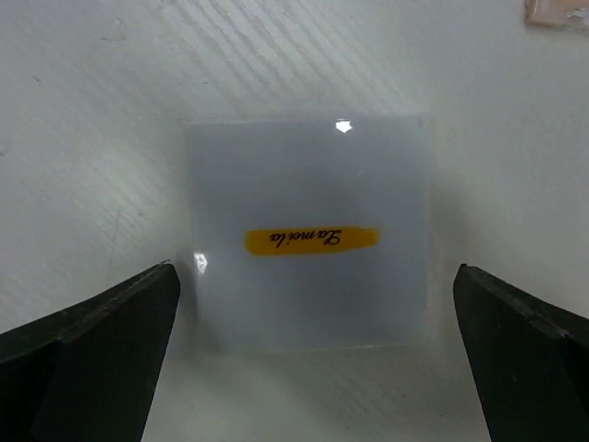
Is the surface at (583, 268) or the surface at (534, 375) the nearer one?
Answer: surface at (534, 375)
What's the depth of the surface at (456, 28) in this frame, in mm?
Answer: 143
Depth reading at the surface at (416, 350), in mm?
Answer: 166
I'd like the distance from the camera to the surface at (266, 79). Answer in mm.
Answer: 145
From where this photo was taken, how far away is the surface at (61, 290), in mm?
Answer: 158
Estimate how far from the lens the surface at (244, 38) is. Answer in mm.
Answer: 142
